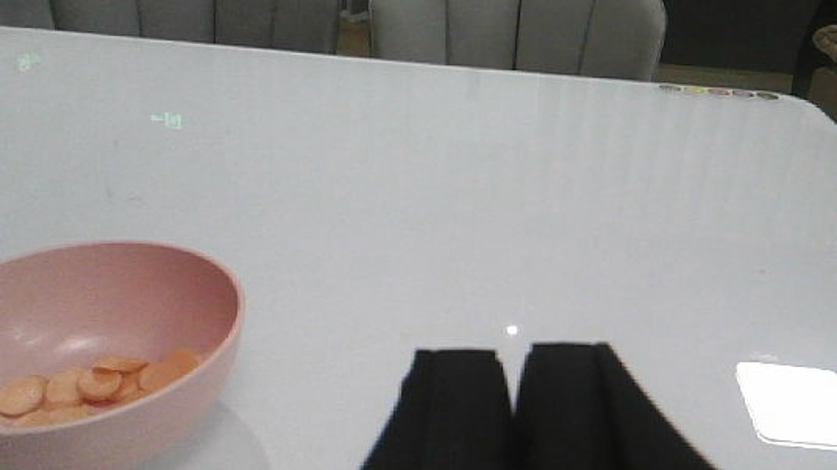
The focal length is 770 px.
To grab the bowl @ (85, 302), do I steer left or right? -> Left.
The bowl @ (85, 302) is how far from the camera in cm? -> ~37.7 centimetres.
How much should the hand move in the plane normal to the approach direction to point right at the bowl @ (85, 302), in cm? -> Left 20.4 centimetres and down 11.1 centimetres.
